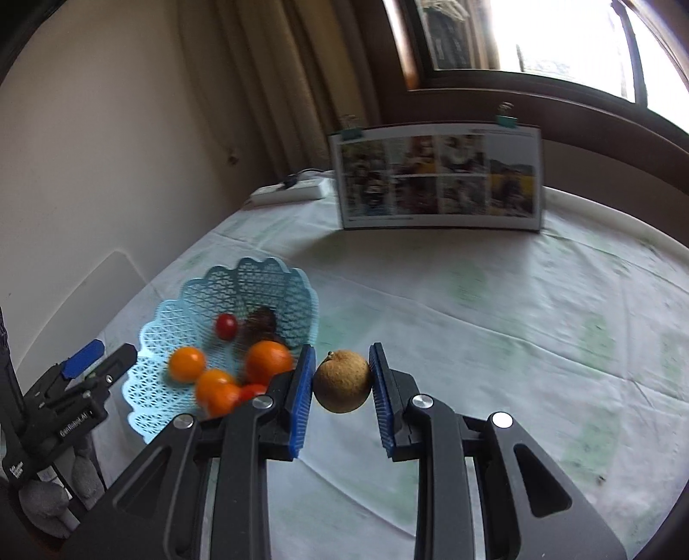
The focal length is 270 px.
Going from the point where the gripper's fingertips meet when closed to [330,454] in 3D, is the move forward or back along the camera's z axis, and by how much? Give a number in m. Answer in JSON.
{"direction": "forward", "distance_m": 0.035}

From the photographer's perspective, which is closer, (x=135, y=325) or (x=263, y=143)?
(x=135, y=325)

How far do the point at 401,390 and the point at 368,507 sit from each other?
0.118m

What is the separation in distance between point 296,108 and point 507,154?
64.4 centimetres

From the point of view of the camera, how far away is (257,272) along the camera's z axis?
278 millimetres

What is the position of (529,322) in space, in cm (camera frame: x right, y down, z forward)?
(17.3, 3.5, 19.8)

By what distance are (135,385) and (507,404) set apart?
1.100 ft

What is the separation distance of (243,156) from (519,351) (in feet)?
3.082

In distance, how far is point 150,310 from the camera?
36.5cm

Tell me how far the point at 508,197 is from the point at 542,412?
10.36 inches

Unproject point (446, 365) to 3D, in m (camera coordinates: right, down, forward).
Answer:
(0.084, 0.066, 0.195)

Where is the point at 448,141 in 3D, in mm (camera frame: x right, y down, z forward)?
(134, -182, 283)

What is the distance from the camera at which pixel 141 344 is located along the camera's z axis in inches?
8.89

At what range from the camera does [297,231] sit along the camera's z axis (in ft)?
1.379

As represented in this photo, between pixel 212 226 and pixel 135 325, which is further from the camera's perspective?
pixel 212 226

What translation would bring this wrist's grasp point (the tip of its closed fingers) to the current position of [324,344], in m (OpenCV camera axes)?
(-0.018, 0.020, 0.113)

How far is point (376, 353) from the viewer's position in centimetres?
11.0

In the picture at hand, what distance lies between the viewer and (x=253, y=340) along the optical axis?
0.766 ft

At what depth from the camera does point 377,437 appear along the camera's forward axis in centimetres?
16.6

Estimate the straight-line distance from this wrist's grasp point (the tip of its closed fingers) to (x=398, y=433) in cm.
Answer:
6.4

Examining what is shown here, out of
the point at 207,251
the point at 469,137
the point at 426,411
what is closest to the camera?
the point at 426,411

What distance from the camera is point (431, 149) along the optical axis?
0.967 ft

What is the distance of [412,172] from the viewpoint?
0.319 meters

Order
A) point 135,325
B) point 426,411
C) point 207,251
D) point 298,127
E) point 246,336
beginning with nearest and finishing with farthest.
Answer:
point 426,411, point 246,336, point 135,325, point 207,251, point 298,127

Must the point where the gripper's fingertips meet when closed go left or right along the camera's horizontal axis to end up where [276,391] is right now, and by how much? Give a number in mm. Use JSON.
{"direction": "left", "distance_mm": 25}

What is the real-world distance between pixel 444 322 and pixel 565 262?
185 millimetres

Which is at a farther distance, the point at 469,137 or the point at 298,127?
the point at 298,127
